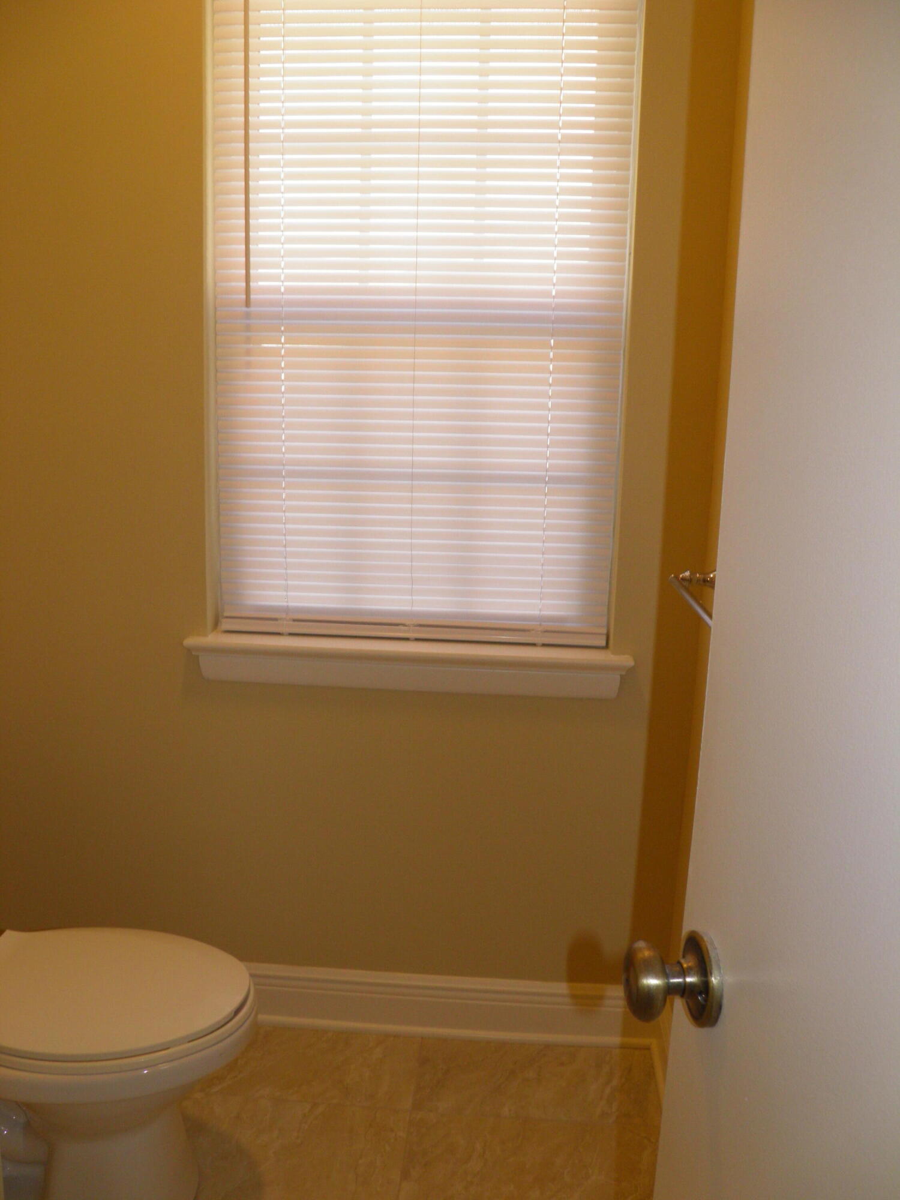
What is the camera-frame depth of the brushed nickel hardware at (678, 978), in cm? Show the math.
Edges: (623, 978), (721, 978)
Real span across the line of sight ~ 7.1 cm
Span in the image = 721 - 623 = 98 px
Focal length ~ 970 px
Depth = focal length * real span / span in the image = 970 * 7.1 / 98 = 70.3 cm
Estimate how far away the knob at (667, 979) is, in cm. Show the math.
Edges: (623, 980), (722, 980)
Real span across the line of sight ~ 7.1 cm
Span in the image = 722 - 623 = 99 px
Depth = focal length * real span / span in the image = 970 * 7.1 / 99 = 69.6 cm
